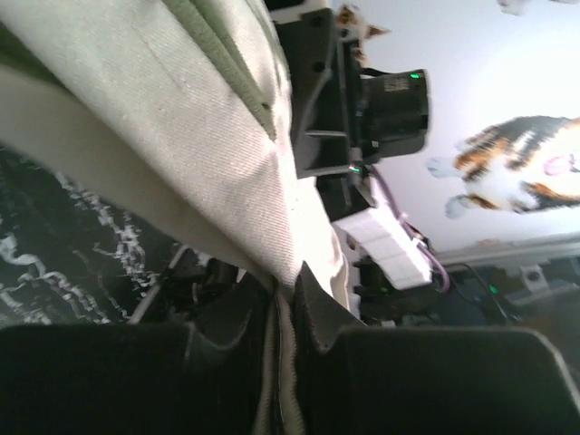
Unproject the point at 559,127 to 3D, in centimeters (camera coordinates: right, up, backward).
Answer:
(50.1, 16.9, -63.6)

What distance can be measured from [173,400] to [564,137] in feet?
2.709

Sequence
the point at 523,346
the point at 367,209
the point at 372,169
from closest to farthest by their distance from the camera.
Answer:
the point at 523,346 → the point at 367,209 → the point at 372,169

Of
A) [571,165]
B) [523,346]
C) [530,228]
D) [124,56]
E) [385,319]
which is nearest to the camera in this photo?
[523,346]

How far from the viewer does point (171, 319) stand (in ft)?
2.038

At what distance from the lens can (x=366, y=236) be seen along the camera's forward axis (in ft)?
1.404

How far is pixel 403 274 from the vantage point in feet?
1.554

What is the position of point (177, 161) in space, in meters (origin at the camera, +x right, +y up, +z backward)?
(-0.030, 0.017, -0.102)

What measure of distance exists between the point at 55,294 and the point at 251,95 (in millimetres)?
466

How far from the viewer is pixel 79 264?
0.491 metres

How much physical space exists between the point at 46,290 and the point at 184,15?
0.466 metres

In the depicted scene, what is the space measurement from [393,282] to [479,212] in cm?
38.9

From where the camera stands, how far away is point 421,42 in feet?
1.990

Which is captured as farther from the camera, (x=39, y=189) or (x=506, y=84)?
(x=506, y=84)

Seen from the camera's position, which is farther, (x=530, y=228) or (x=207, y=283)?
(x=530, y=228)

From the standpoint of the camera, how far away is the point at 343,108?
0.746 ft

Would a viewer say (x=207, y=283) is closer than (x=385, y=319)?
No

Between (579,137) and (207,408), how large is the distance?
83.1 cm

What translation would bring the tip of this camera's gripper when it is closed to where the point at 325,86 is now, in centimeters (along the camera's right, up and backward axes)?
(2.8, 10.4, -7.7)

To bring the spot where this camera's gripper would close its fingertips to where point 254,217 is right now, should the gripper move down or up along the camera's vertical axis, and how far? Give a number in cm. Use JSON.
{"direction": "up", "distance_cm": 2.0}

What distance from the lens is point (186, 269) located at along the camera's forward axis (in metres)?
0.682

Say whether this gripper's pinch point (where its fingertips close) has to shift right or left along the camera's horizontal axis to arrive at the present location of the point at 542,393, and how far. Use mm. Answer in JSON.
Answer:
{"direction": "right", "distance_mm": 23}

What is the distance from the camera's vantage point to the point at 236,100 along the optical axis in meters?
0.105

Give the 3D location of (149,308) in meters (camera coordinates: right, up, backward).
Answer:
(-0.222, -0.147, -0.591)

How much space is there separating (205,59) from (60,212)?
18.67 inches

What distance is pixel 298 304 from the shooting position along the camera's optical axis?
0.097 m

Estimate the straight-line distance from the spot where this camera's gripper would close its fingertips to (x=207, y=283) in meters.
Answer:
0.483
